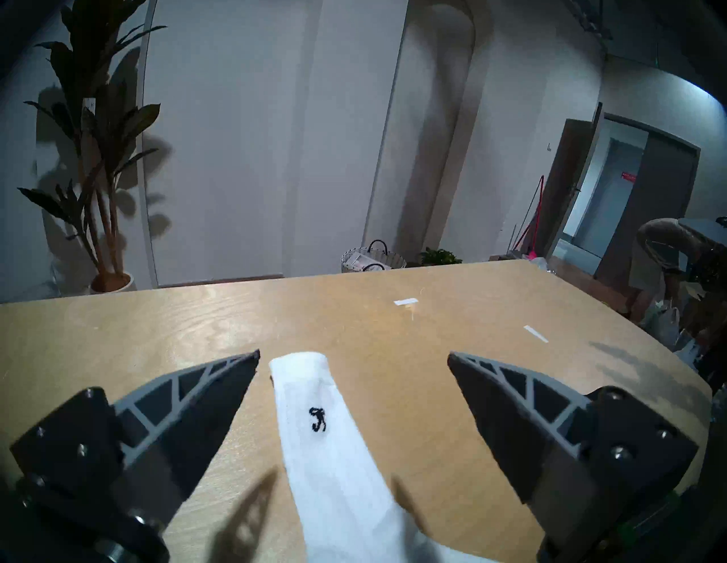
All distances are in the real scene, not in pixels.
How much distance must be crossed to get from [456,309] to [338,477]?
325mm

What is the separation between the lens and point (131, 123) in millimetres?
947

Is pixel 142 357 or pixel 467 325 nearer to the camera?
pixel 142 357

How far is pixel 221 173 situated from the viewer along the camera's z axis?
1.451 m

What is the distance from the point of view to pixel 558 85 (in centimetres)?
248.5

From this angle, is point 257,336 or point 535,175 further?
point 535,175

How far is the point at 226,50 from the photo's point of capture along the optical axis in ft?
3.811

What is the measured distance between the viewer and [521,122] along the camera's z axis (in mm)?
2148

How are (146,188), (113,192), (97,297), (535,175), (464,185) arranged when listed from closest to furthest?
1. (97,297)
2. (113,192)
3. (146,188)
4. (464,185)
5. (535,175)

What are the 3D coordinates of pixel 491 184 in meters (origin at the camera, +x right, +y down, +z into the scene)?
(1.176, -0.846, 2.342)

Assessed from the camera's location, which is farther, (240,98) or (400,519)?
(240,98)

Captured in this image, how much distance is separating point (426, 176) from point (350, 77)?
3.348 ft

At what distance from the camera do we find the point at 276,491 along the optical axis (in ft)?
0.574

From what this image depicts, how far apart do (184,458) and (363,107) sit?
176.6 cm

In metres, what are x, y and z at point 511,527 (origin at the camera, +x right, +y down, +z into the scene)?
(0.117, 0.190, 0.168)

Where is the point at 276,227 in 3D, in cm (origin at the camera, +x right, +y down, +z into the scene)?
(-52.6, -33.9, 175.7)

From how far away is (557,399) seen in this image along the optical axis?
0.066 meters

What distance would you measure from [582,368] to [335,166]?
5.086 ft

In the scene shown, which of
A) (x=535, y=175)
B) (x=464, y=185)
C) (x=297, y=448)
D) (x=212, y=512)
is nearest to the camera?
(x=212, y=512)

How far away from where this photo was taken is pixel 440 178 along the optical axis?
88.71 inches

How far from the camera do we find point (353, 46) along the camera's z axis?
4.262 feet

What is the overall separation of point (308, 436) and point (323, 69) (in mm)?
1627

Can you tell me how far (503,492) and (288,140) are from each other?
1.747 m
